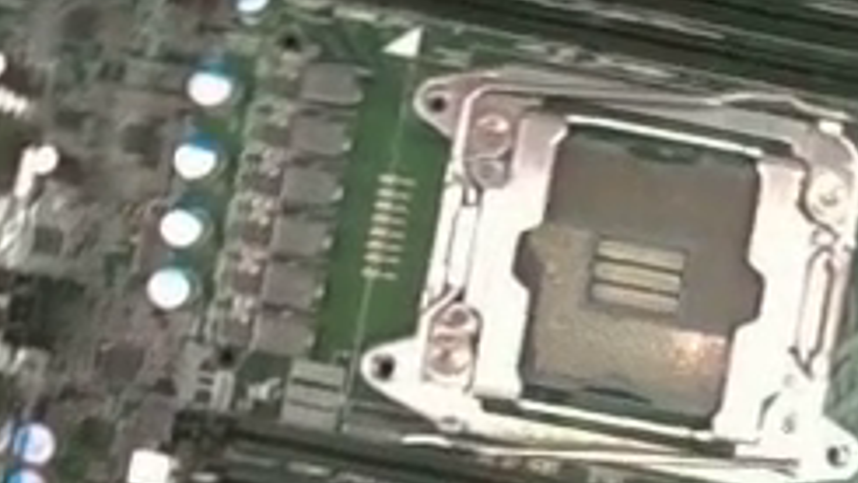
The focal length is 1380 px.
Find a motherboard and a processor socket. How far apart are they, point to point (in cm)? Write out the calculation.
Motherboard: pixel (548, 323), depth ≈ 28.2 cm
Processor socket: pixel (639, 278), depth ≈ 28.2 cm
Gap in the image plane ≈ 2.1 cm
Depth gap = 28.2 - 28.2 = 0.0 cm
Total distance = √(gap in the image plane² + depth gap²) = √(2.1² + 0.0²) = 2.1 cm
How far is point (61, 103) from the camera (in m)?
0.286
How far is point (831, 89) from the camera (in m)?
0.283
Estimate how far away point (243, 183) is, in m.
0.285
